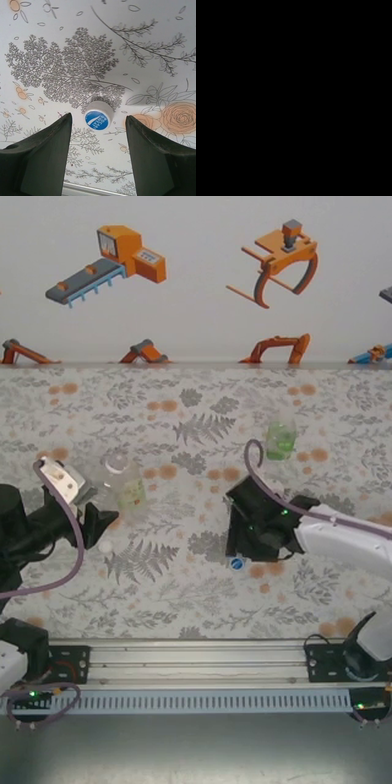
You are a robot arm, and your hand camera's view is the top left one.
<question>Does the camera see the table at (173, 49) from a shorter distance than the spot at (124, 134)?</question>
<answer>Yes</answer>
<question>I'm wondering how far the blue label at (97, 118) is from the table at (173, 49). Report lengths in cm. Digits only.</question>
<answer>9.2</answer>
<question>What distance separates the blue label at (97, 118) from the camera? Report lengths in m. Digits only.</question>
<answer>0.162</answer>
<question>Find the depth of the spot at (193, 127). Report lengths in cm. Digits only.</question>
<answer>15.7</answer>
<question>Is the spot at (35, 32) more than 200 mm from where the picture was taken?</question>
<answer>No</answer>
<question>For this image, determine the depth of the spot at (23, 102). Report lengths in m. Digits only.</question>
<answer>0.200</answer>
